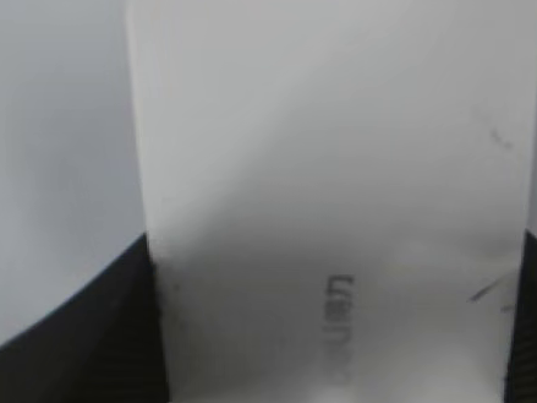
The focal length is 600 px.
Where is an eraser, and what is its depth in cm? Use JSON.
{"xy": [339, 143], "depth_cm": 9.2}
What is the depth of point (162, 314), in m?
0.10
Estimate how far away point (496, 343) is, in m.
0.10
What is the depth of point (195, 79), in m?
0.09
